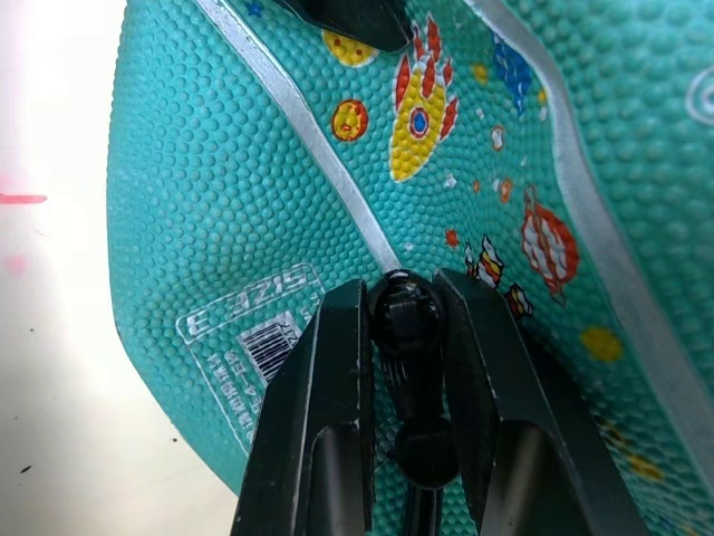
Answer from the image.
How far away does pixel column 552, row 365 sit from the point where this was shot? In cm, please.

6.8

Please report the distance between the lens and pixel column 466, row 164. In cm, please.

8.9

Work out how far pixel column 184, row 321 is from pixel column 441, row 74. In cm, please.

7.5

